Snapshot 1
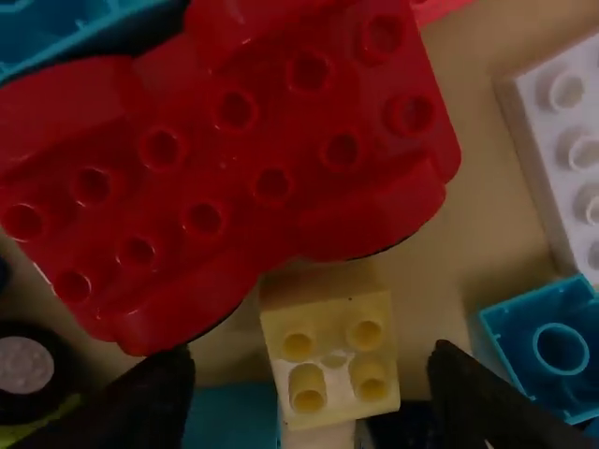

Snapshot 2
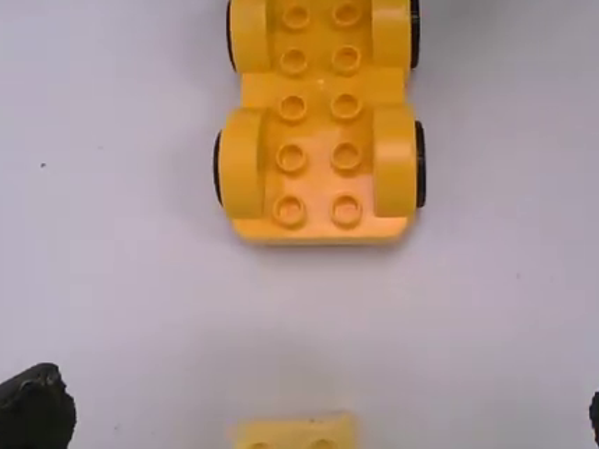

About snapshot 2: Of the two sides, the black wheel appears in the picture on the right.
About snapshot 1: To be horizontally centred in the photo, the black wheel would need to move right.
